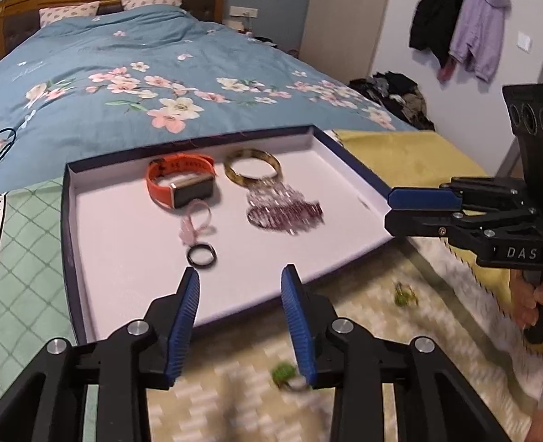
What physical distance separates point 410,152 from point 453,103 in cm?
139.3

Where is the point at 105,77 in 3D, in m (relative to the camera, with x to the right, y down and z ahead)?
(-0.416, -0.364, 0.553)

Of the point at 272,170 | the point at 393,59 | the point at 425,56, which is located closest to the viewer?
the point at 272,170

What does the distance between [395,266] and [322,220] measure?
0.09 meters

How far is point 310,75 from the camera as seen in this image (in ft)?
3.28

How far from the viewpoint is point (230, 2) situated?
5.866 ft

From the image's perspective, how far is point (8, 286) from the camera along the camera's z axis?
14.0 centimetres

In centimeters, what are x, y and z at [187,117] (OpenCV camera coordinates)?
(-16.0, -19.9, 49.9)

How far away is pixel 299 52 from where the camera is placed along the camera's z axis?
7.903ft

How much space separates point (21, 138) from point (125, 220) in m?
0.39

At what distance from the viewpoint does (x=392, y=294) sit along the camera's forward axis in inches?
8.77

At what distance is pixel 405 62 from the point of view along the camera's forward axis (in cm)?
154.2

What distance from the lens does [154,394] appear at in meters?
0.13

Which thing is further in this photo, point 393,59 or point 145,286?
point 393,59

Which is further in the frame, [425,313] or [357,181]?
[357,181]

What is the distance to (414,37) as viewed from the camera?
1.32 meters

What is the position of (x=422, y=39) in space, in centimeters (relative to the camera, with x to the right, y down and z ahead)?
(95.8, -106.1, 125.8)

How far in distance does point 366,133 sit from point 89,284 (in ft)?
1.40

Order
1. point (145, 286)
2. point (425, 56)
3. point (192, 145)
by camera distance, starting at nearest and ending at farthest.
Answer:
point (145, 286)
point (192, 145)
point (425, 56)

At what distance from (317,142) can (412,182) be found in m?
0.15

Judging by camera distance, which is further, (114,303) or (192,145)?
(192,145)

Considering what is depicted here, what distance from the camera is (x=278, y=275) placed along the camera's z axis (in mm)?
215

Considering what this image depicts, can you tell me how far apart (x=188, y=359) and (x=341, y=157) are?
0.899 feet
